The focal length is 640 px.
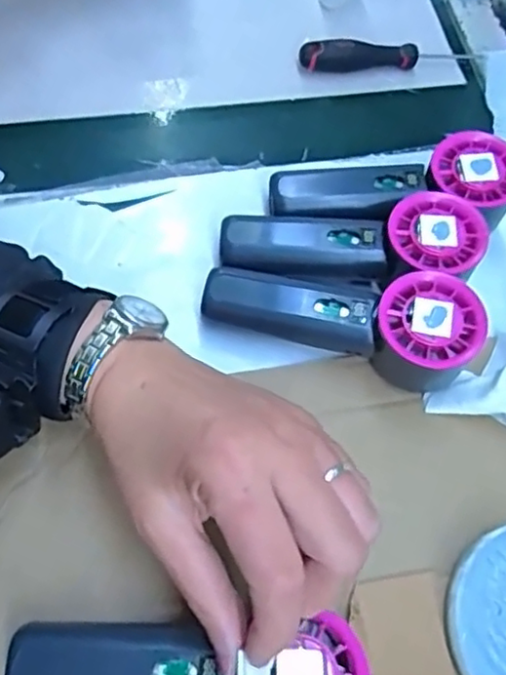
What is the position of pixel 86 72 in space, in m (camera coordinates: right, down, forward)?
(-0.127, -0.203, 0.460)

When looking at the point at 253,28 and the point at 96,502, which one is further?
the point at 253,28

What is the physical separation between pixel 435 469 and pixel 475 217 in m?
0.149

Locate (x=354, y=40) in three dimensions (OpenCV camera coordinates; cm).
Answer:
(7.6, -22.8, 47.2)

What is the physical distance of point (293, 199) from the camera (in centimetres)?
40.8

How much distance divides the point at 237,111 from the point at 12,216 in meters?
0.179

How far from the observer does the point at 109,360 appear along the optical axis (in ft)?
0.951

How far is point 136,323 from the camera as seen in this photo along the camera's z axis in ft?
0.990

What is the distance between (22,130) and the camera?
0.432 metres

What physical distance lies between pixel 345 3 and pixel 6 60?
0.893 ft

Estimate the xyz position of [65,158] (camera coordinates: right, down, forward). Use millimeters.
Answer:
(-132, -128, 432)

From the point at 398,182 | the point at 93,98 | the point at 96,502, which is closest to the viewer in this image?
the point at 96,502

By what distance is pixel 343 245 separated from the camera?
39.0cm

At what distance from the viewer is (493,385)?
1.241ft

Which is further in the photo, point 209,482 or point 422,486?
point 422,486

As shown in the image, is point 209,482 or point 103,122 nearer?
point 209,482

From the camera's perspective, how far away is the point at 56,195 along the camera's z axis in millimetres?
415

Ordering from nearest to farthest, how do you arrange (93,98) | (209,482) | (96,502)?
(209,482)
(96,502)
(93,98)

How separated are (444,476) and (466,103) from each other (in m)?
0.292

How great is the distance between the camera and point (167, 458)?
0.253 metres

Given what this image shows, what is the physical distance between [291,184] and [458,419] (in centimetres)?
17.7

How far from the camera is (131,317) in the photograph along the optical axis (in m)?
0.302

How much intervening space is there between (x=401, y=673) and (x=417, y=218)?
255 mm
